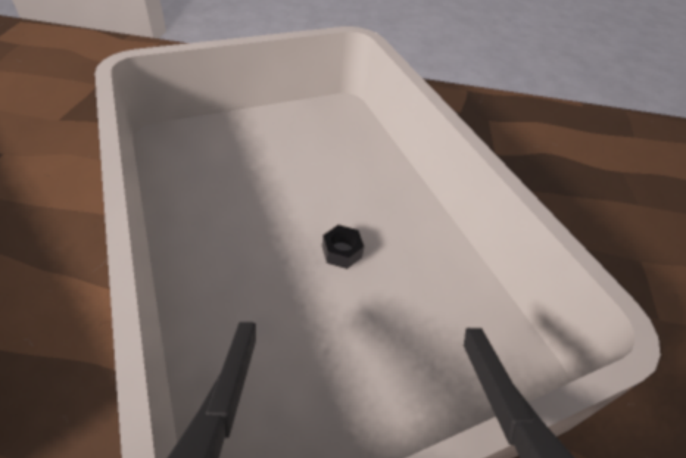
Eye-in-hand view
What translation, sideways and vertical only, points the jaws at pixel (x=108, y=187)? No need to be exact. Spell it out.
nine centimetres to the left, three centimetres up
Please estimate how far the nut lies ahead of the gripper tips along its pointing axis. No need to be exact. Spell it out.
seven centimetres
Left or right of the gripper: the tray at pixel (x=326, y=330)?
left
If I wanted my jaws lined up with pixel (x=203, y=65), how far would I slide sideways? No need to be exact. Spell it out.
eight centimetres to the left
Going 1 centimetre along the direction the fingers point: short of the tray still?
yes
